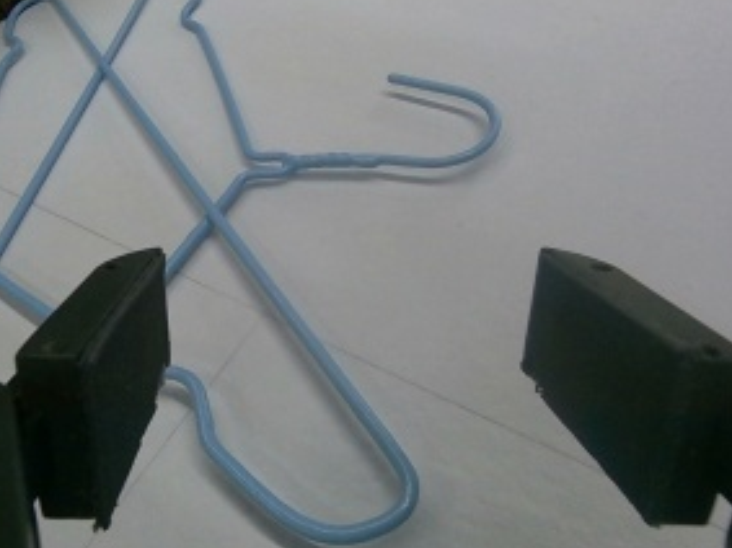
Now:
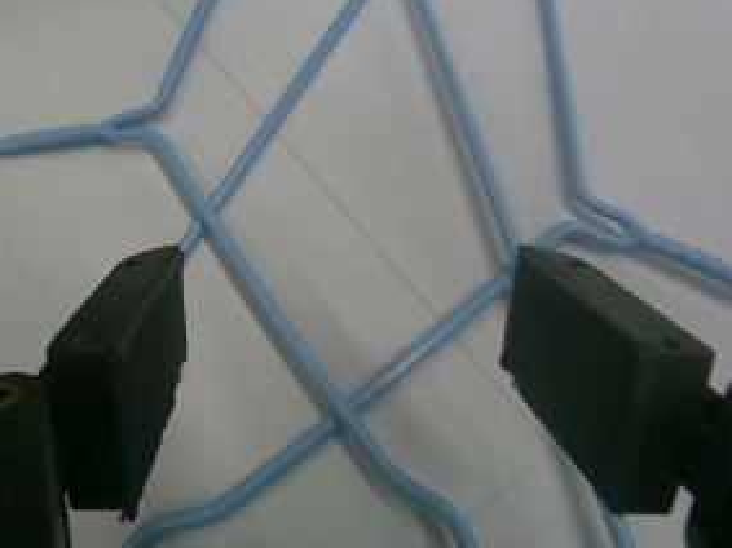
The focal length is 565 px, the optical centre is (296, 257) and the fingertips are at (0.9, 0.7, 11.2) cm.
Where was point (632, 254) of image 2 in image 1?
[295, 176]
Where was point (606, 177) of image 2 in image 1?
[266, 137]
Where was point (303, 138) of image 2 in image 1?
[53, 199]
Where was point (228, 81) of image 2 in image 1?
out of view
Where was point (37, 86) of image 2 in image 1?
out of view
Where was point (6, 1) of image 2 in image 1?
out of view
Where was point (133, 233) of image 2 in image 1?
out of view
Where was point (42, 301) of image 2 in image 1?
out of view
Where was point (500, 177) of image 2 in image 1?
[195, 166]
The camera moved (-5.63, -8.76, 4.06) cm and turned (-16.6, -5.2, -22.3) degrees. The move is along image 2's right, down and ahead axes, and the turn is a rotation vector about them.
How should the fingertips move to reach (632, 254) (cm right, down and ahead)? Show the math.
Same point in image 1: (295, 176)
Lens distortion: small
Corrected for the turn = (295, 176) rotated by (16.6, 5.2, 22.3) degrees = (415, 17)
Shift in y = 17 - 254 = -237 px
Pixels from centre = 17 - 257 = -240 px
Depth = (focal length × move down - pixels from centre × move ahead) / shift = (565 × (-8.76) - (-240) × 4.06) / (-237) = (-4949.4 - (-974.4)) / (-237) = -3975 / (-237) = 16.8 cm
Right of the camera = (x - centre x) × depth / focal length = (632 - 296) × 16.8 / 565 = 10.0 cm
Down from the camera = (y - centre y) × depth / focal length = (254 - 257) × 16.8 / 565 = -0.1 cm
From the fingertips = (right, down, depth) - fingertips = (10.0, -0.1, 16.8) - (0.9, 0.7, 11.2) = (9.1, -0.8, 5.6) cm
Would closing now pinch that exact spot? no
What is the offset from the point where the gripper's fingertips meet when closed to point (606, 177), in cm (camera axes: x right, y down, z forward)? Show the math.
Same point in image 1: (266, 137)
Lens distortion: small
Corrected for the turn = (266, 137) rotated by (16.6, 5.2, 22.3) degrees = (403, -40)
Shift in y = -40 - 177 = -217 px
Pixels from centre = -40 - 257 = -297 px
Depth = (focal length × move down - pixels from centre × move ahead) / shift = (565 × (-8.76) - (-297) × 4.06) / (-217) = (-4949.4 - (-1205.82)) / (-217) = -3743.58 / (-217) = 17.3 cm
Right of the camera = (x - centre x) × depth / focal length = (606 - 296) × 17.3 / 565 = 9.5 cm
Down from the camera = (y - centre y) × depth / focal length = (177 - 257) × 17.3 / 565 = -2.4 cm
From the fingertips = (right, down, depth) - fingertips = (9.5, -2.4, 17.3) - (0.9, 0.7, 11.2) = (8.6, -3.1, 6.1) cm
Would closing now pinch that exact spot? no
